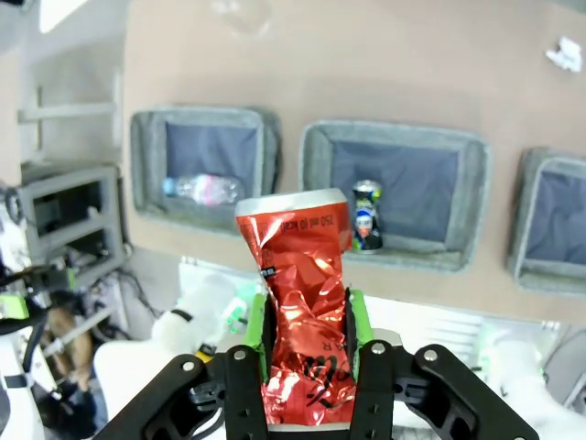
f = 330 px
(1) How far into the scene is the point at (535, 254), counting from the camera? No need to be exact. Reply in plain English.
Solution: The point at (535, 254) lies at roughly 0.5 metres from the camera.
(2) What's the straight distance from the point at (121, 336) over to the red can located at (307, 307)? No need to be exact. Reply in plain English.
Solution: The distance separating the point at (121, 336) and the red can located at (307, 307) is roughly 2.7 metres.
(3) What's the camera's distance to the point at (157, 283)? No need to be exact. Reply in plain English.
Solution: The point at (157, 283) appears at a camera distance of 2.0 metres.
(4) What's the camera depth reading for the point at (28, 137)? No need to be exact. Reply in plain English.
Solution: The scene depth at the point at (28, 137) is 2.1 metres.
(5) From where this photo was taken, how far away is the point at (119, 253)? No need to be exact. Reply in plain English.
Solution: From the lens, the point at (119, 253) is about 1.9 metres away.
(6) Between the point at (135, 334) and the red can located at (307, 307), which is nearer the lens? Reply in plain English.
Solution: When the red can located at (307, 307) and the point at (135, 334) are compared by distance to the camera, the closer is the red can located at (307, 307).
(7) Please estimate how far the point at (324, 374) lies from the point at (535, 254). No need to be exact. Reply in plain English.
Solution: The estimated distance from the point at (535, 254) to the point at (324, 374) is 0.6 metres.
